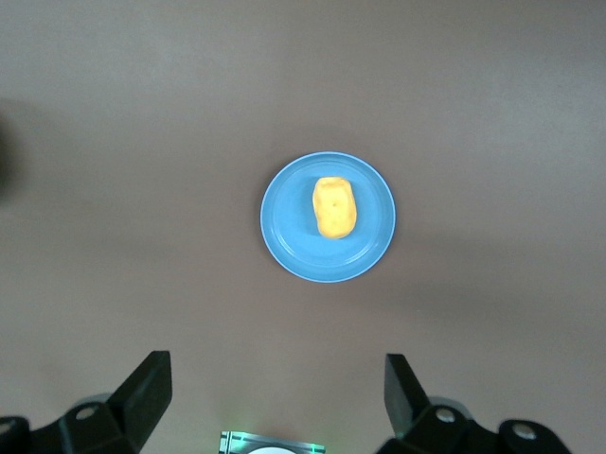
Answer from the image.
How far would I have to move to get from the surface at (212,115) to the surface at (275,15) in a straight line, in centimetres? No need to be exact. The direct distance between the surface at (212,115) and the surface at (275,15) works out to 16 cm.
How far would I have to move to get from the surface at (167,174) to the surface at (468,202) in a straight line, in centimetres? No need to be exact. The direct distance between the surface at (167,174) and the surface at (468,202) works out to 46 cm.
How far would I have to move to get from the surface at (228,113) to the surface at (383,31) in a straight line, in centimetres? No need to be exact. The direct distance between the surface at (228,113) and the surface at (383,31) works out to 24 cm.
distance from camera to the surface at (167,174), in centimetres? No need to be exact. The surface at (167,174) lies at roughly 55 cm from the camera.
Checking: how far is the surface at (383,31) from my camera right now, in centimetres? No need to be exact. Measured from the camera, the surface at (383,31) is 49 cm away.
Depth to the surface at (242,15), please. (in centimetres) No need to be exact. Relative to the camera, the surface at (242,15) sits at a depth of 49 cm.
